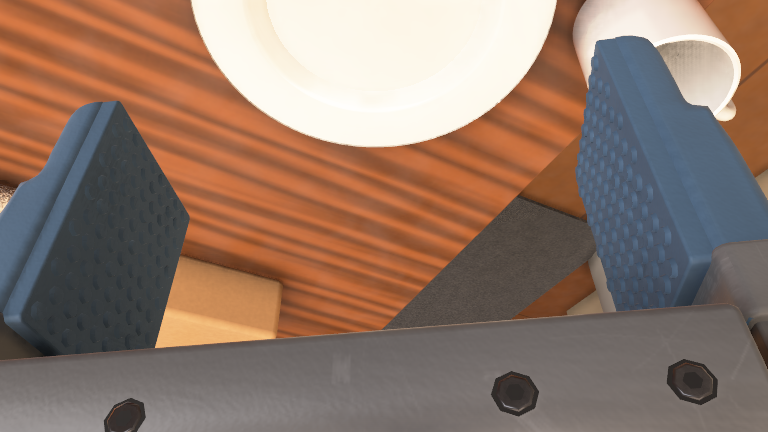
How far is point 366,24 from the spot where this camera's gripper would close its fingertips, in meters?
0.341

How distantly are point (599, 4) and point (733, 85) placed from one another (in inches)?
4.11

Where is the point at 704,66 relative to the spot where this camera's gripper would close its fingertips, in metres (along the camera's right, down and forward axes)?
(0.232, -0.089, 0.288)

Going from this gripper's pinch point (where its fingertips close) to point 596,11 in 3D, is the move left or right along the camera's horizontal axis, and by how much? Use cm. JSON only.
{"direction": "right", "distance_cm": 15.5}

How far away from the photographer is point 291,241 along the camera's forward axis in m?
0.656

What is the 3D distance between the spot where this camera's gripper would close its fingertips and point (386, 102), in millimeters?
373

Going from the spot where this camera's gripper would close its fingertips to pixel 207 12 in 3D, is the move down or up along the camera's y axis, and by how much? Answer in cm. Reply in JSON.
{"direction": "up", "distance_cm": 13.0}

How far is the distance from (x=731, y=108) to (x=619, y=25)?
0.110 metres

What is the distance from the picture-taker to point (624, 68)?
10.4 centimetres

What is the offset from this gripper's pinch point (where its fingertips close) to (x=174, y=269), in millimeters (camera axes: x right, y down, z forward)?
(-44, 29, 7)

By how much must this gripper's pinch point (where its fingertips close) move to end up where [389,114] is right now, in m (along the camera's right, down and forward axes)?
(0.009, -0.069, 0.369)

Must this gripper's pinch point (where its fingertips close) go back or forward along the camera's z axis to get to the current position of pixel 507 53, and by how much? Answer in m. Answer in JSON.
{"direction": "forward", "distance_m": 0.323}

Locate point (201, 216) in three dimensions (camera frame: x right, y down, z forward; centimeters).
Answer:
(-19.3, 0.1, 62.2)

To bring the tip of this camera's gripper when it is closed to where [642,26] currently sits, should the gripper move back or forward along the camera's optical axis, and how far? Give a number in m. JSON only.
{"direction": "forward", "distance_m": 0.245}

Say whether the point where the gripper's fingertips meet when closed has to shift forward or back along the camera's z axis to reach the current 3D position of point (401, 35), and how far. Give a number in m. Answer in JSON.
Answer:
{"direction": "forward", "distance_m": 0.323}

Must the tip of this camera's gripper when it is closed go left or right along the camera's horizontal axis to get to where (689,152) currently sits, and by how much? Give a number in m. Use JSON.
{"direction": "right", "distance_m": 0.050}

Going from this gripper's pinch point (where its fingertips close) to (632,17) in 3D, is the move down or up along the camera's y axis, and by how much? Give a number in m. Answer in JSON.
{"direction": "up", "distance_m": 0.113}

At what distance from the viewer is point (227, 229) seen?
63.9 centimetres

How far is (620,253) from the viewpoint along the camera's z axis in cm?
10.7

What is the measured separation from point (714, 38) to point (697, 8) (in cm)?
3.7
